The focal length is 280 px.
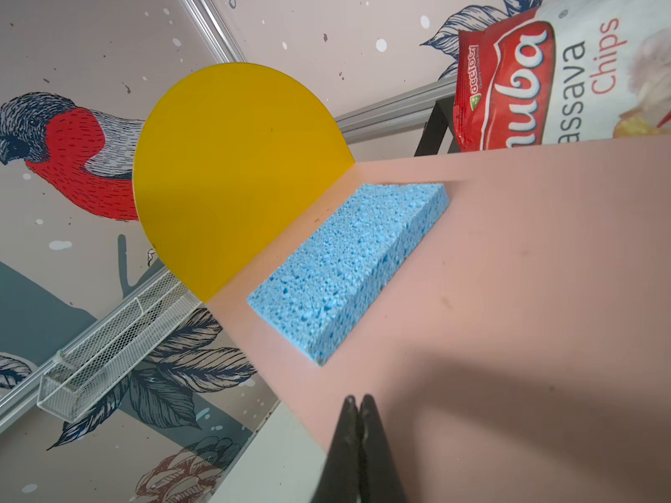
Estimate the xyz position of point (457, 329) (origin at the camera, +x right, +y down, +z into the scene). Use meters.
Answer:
(0.051, 0.030, 0.112)

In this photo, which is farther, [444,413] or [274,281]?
[274,281]

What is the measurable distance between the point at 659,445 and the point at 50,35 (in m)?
0.710

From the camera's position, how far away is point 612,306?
8.9cm

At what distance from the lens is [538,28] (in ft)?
0.666

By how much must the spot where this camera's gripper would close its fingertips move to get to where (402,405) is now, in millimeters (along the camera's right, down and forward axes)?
(18, 4, 8)

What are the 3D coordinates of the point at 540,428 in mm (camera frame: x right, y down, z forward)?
(60, 49, 78)

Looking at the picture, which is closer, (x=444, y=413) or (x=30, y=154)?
(x=444, y=413)

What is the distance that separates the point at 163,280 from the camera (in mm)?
525

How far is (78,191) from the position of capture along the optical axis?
48.4cm

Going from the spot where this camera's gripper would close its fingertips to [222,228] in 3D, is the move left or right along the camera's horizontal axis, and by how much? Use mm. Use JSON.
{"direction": "left", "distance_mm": 100}

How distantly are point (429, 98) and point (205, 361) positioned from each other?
0.627 metres

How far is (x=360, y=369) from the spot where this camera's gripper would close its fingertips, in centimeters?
2.8

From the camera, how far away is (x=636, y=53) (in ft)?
0.538

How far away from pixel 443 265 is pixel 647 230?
0.258 ft

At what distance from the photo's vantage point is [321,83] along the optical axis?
19.48 inches

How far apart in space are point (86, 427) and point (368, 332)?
0.632 metres

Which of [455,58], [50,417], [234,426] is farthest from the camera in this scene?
[234,426]

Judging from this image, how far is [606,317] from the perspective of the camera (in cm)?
8.7

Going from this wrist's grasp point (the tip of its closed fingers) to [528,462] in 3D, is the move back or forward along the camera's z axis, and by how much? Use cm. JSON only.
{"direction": "back", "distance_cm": 2.0}

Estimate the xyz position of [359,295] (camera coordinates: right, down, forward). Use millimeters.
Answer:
(12, 20, 140)

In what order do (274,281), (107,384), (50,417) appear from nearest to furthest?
(274,281)
(107,384)
(50,417)

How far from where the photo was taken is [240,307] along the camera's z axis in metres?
0.213

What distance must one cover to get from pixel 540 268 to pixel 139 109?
63.2 cm

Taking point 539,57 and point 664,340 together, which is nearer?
point 664,340

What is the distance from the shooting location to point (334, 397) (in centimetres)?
12.0

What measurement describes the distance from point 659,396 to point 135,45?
27.72 inches
